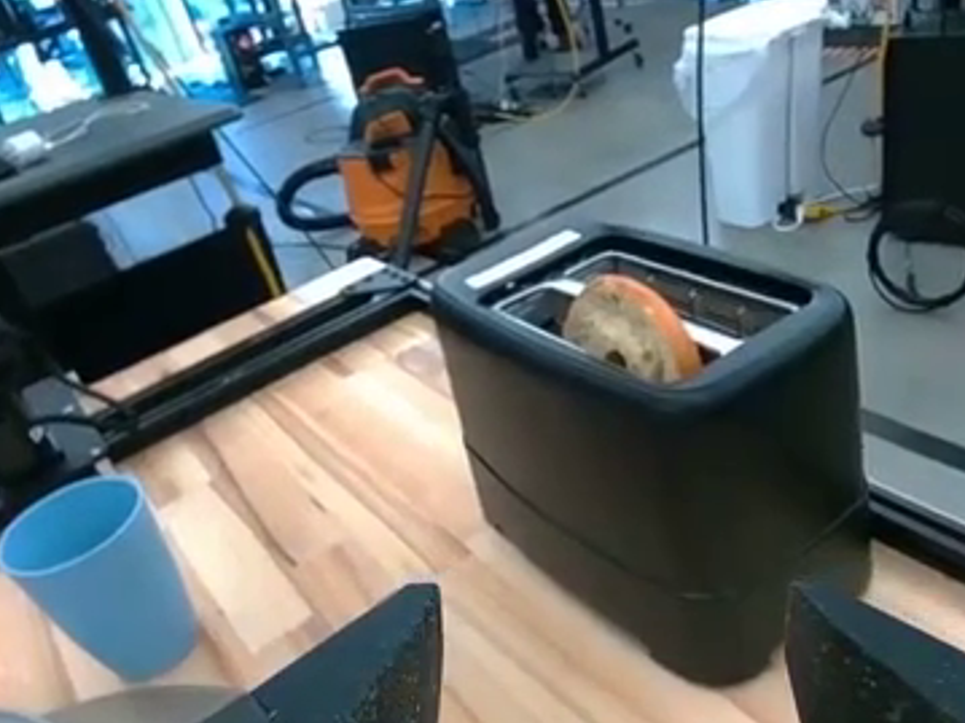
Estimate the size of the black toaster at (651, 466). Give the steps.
True span ≈ 22.6 cm
Opposite edges: (636, 230), (665, 665)
Span in pixels = √((665 - 636)² + (665 - 230)²) = 436 px
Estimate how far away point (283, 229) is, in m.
3.400
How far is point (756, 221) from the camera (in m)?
2.851
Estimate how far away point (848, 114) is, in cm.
338.4
